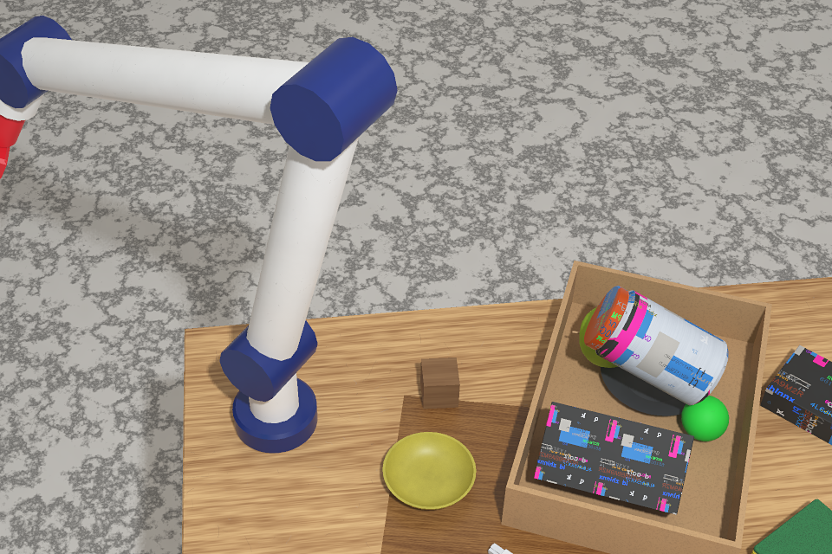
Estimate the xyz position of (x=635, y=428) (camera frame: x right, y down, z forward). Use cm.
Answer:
(25.0, 17.3, 134.8)

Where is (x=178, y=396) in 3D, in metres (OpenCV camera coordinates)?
(-0.525, 0.266, 2.628)

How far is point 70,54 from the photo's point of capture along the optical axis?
4.258 feet

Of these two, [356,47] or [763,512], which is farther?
[763,512]

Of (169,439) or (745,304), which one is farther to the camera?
(169,439)

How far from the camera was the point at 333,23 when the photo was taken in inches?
144.57

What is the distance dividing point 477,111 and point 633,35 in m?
0.63

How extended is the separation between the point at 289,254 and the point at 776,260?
2.06 metres

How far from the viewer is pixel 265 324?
4.235 feet

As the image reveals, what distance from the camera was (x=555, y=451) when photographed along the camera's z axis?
136.0cm

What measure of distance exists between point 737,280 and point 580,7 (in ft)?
4.07

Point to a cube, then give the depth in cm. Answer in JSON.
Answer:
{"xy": [439, 383], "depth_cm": 146.7}

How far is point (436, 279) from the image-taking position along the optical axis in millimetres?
2901

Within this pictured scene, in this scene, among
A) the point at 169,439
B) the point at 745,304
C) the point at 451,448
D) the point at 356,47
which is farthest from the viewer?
the point at 169,439

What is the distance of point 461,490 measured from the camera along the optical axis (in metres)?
1.40

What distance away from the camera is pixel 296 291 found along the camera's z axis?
1238 mm

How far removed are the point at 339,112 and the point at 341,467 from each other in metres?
0.56

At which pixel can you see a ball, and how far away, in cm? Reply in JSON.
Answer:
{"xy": [705, 419], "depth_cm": 142.5}

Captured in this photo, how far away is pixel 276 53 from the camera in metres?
3.56
